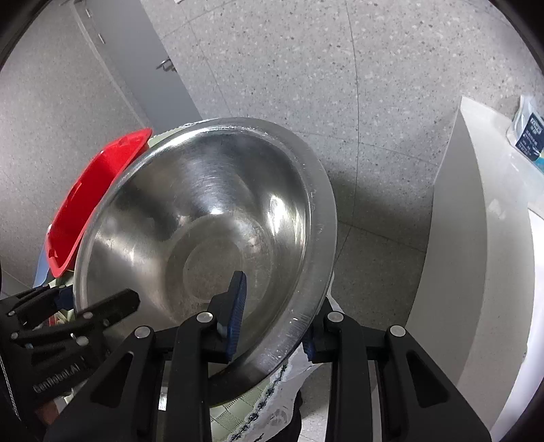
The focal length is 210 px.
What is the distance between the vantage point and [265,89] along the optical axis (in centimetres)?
69.7

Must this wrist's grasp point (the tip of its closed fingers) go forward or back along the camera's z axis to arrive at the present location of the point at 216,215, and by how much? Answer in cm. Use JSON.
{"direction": "forward", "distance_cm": 6.2}

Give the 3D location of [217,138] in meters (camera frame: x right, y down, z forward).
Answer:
(-0.040, -0.063, 0.147)

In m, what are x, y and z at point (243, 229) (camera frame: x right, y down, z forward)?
(-0.022, 0.006, 0.178)

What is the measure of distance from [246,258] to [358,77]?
621 mm

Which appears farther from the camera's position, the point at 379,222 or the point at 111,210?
the point at 379,222

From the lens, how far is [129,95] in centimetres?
117.3

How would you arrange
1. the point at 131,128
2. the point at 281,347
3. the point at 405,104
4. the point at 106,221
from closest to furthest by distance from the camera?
the point at 281,347
the point at 106,221
the point at 405,104
the point at 131,128

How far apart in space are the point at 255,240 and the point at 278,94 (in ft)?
2.355

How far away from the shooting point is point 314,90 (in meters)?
0.605

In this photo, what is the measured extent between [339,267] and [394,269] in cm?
27.9

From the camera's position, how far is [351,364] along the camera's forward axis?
49mm

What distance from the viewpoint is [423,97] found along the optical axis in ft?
1.292

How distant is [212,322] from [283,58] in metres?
0.745

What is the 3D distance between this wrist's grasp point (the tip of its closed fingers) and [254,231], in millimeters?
53

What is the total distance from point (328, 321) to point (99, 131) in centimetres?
187.9

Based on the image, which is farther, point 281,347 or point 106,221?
point 106,221

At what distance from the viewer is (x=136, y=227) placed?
6.83 inches

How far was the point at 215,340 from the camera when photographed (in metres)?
0.066

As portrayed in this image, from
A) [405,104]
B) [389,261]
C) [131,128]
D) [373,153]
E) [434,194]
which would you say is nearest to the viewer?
[405,104]

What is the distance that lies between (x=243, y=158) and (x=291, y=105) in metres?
0.697

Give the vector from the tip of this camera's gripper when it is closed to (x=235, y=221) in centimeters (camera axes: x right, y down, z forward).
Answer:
(-3.1, -3.7, 5.4)

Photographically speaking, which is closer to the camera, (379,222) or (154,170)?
(154,170)

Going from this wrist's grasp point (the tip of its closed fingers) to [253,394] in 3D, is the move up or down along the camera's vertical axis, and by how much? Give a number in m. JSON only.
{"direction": "down", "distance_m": 0.074}

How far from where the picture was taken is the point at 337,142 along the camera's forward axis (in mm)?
754

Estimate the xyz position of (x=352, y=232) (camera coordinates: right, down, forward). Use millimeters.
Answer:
(435, 53, 1047)

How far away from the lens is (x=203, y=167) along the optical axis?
6.62 inches
